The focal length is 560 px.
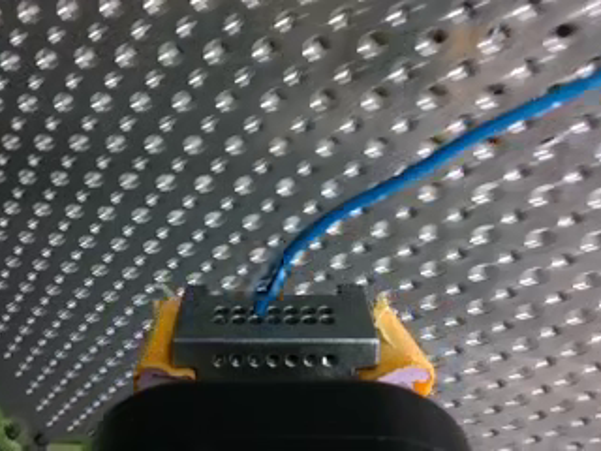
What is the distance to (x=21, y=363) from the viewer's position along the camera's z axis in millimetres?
396

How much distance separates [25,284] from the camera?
0.34m

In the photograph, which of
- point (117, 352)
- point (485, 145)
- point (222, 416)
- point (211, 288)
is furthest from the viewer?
point (117, 352)

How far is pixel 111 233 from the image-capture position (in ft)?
0.96

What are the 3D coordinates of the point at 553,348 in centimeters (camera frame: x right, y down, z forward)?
(11.3, 5.6, 26.3)

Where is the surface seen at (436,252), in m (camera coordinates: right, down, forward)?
(0.058, 0.012, 0.248)

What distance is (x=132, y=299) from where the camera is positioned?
0.32 metres

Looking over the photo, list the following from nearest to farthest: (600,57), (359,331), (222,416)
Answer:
(222,416), (359,331), (600,57)

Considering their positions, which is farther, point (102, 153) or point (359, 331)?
point (102, 153)

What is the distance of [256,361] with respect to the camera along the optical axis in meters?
0.11

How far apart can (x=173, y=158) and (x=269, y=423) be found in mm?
194

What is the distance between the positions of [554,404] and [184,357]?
0.767ft

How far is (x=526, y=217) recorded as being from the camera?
0.748 ft

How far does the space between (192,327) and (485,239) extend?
0.520 ft

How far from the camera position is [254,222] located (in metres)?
0.26

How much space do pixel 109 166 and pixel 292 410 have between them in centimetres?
21.5

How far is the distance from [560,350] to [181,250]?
0.18 m

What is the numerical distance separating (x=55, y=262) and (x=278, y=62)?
187 millimetres

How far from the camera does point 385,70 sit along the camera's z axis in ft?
0.68

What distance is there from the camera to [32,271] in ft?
1.08

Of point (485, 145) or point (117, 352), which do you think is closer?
point (485, 145)

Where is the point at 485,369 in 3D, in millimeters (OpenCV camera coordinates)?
(90, 70, 280)

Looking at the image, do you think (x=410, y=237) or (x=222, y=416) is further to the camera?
(x=410, y=237)
